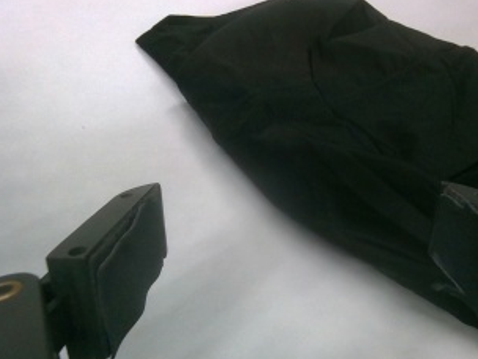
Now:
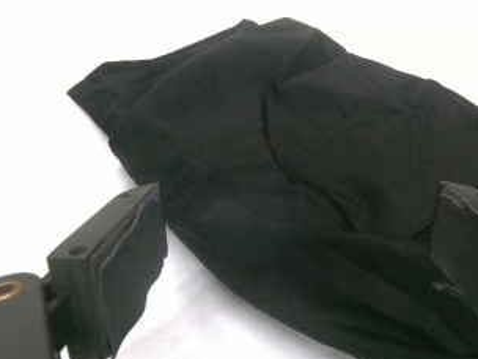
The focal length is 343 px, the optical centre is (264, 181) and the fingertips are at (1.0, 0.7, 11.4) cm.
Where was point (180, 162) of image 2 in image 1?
[239, 91]
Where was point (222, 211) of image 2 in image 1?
[275, 131]
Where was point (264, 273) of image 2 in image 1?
[307, 189]
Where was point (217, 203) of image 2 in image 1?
[271, 126]
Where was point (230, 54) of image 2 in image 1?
[281, 13]
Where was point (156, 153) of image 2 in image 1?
[216, 85]
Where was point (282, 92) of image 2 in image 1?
[327, 48]
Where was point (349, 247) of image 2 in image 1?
[387, 170]
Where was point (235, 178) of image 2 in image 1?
[286, 108]
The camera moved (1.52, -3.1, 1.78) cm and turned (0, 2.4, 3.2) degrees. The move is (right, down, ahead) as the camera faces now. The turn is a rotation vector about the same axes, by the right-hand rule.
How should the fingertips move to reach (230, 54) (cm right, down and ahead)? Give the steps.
Same point in image 1: (281, 13)
Lens distortion: small
Without the rotation = (281, 13) rotated by (0, -2.4, -3.2) degrees = (257, 13)
Disparity in y = 13 - 54 = -41 px
Pixels from centre = 13 - 181 = -168 px
Depth = (focal length * move down - pixels from centre * move ahead) / disparity = (343 * (-3.1) - (-168) * 1.78) / (-41) = (-1063.3 - (-299.04)) / (-41) = -764.26 / (-41) = 18.6 cm
Right of the camera = (x - centre x) * depth / focal length = (230 - 264) * 18.6 / 343 = -1.8 cm
Down from the camera = (y - centre y) * depth / focal length = (54 - 181) * 18.6 / 343 = -6.9 cm
From the fingertips = (right, down, depth) - fingertips = (-1.8, -6.9, 18.6) - (1.0, 0.7, 11.4) = (-2.8, -7.6, 7.2) cm
Is that point where the fingertips would close? no
